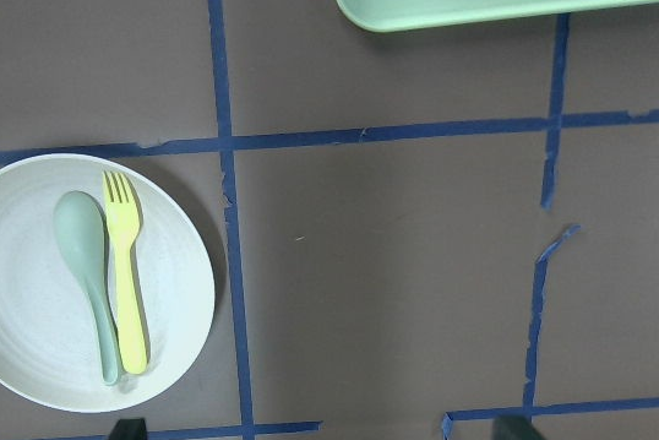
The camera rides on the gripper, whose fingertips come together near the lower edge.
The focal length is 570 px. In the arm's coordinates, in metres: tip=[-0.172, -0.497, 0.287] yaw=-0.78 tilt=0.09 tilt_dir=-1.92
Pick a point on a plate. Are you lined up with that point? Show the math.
Plate: pixel (20, 314)
Going straight down, the gripper lands at: (285, 232)
Offset right in the image ≈ -0.209 m
Offset up in the image ≈ -0.060 m
Image right, in the arm's axes = (cos(yaw), sin(yaw)) = (cos(-0.78), sin(-0.78)) = (0.711, -0.703)
Image up, in the arm's axes = (-sin(yaw), cos(yaw)) = (0.703, 0.711)
Move = offset right × image right + offset up × image up = -0.209 × (0.711, -0.703) + (-0.060) × (0.703, 0.711) = (-0.191, 0.104) m
New position = tip + move = (-0.172, -0.497) + (-0.191, 0.104) = (-0.363, -0.393) m
Length of the move = √((-0.191)² + 0.104²) = 0.217 m
Lined up (within 0.02 m)? 0.217 ≥ 0.02, so no
